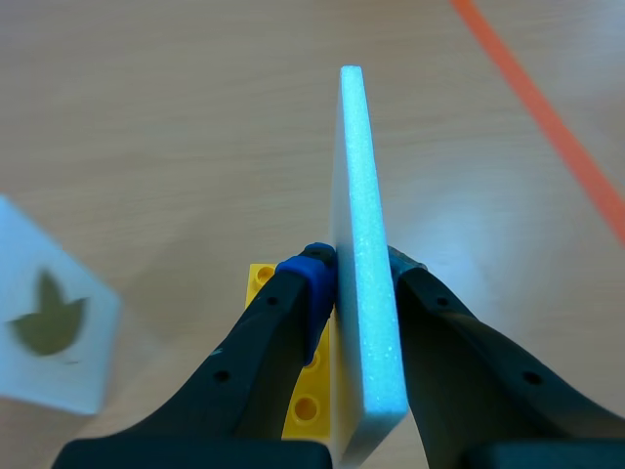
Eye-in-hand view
Which is nearer to us in this shot, the spot at (264, 31) or the spot at (69, 379)? the spot at (69, 379)
Estimate how far from the lens the spot at (491, 39) is. (in m) 0.330 m
Find the distance between the spot at (554, 40) and the camera. (in m) 0.328 m
What distance separates the spot at (286, 165) from the spot at (264, 31) in m? 0.161 m
